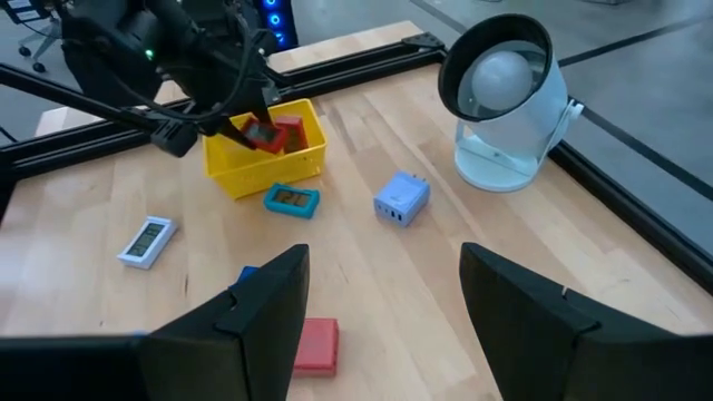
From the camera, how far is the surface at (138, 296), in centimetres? about 38.9 cm
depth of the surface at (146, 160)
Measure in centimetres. about 54.3 cm
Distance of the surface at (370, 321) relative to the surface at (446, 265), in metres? about 0.101 m
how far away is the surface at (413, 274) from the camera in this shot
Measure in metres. about 0.382 m
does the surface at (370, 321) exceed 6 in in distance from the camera yes
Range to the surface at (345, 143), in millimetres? about 534 mm
